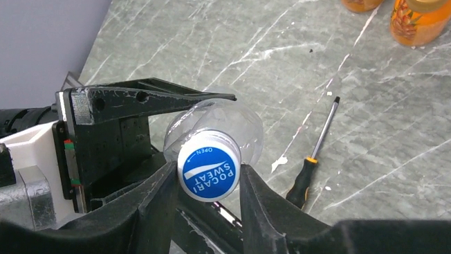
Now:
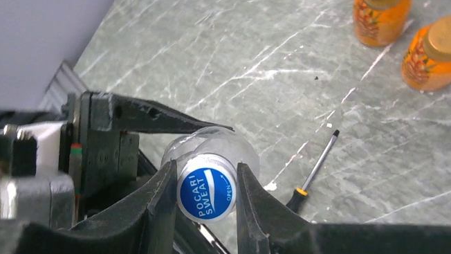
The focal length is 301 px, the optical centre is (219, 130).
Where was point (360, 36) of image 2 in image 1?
[346, 3]
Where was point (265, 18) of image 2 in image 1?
[254, 1]
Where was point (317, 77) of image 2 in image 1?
[311, 50]
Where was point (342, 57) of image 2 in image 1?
[333, 26]
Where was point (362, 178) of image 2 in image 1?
[367, 138]
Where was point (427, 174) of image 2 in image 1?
[429, 124]
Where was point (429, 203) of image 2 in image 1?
[434, 152]
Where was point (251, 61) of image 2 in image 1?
[247, 45]
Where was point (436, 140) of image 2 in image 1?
[433, 91]
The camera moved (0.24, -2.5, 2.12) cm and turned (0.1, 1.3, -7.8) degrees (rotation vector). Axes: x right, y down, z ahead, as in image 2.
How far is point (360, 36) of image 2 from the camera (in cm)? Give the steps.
Same point in image 1: (346, 3)
Lens distortion: small
Without the rotation = (346, 3) rotated by (-0.1, -1.3, 7.8) degrees = (354, 23)
Shift in y = 23 − 36 = -13 px
Pixels from centre = 23 − 130 = -107 px
Depth = (focal length × move down − pixels from centre × move ahead) ÷ shift = (301 × (-2.5) − (-107) × 2.12) ÷ (-13) = (-752.5 − (-226.84)) ÷ (-13) = -525.66 ÷ (-13) = 40.4 cm
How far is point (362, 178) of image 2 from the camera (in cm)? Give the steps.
Same point in image 1: (367, 138)
Lens distortion: small
Without the rotation = (367, 138) rotated by (-0.1, -1.3, 7.8) degrees = (356, 158)
Shift in y = 158 − 178 = -20 px
Pixels from centre = 158 − 130 = 28 px
Depth = (focal length × move down − pixels from centre × move ahead) ÷ shift = (301 × (-2.5) − 28 × 2.12) ÷ (-20) = (-752.5 − 59.36) ÷ (-20) = -811.86 ÷ (-20) = 40.6 cm
